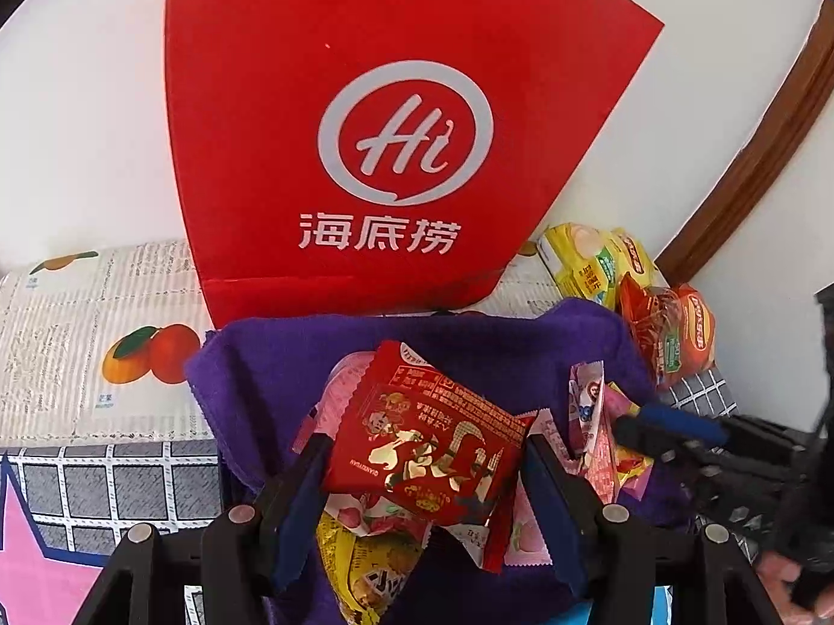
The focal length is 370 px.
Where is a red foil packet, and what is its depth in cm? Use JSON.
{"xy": [419, 439], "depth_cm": 9.7}
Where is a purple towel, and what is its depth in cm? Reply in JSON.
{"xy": [258, 374], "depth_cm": 21.1}
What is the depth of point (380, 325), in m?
0.239
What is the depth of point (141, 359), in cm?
20.5
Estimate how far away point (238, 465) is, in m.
0.168
